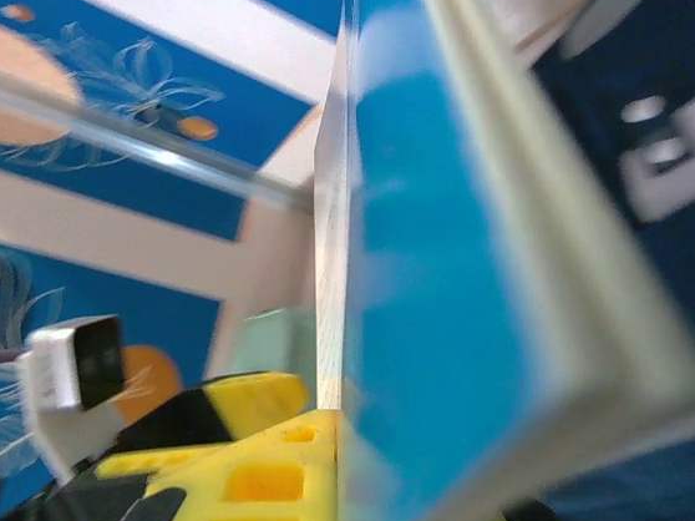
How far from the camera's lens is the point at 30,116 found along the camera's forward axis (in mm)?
772

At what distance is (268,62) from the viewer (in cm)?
64.7

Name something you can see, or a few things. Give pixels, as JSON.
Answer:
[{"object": "book", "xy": [436, 210]}]

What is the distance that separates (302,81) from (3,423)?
628mm

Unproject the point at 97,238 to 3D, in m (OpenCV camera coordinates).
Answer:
(-0.408, -0.036, 0.785)

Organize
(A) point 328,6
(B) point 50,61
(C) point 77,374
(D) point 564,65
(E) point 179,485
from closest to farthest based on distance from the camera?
(E) point 179,485
(C) point 77,374
(D) point 564,65
(A) point 328,6
(B) point 50,61

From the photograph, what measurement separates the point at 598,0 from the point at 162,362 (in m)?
0.741

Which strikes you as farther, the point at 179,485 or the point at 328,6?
the point at 328,6

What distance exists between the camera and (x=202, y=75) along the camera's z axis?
2.265 ft

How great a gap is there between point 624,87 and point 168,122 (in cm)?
70.4

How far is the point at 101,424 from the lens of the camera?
24.8 cm

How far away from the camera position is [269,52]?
629 millimetres

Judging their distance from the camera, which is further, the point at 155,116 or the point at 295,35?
the point at 155,116

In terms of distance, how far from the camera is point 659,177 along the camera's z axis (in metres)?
0.280

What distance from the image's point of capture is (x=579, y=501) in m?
0.265

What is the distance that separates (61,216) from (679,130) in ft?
2.653

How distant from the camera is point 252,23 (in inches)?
23.04

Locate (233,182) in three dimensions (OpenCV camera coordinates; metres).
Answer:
(-0.214, -0.147, 0.915)
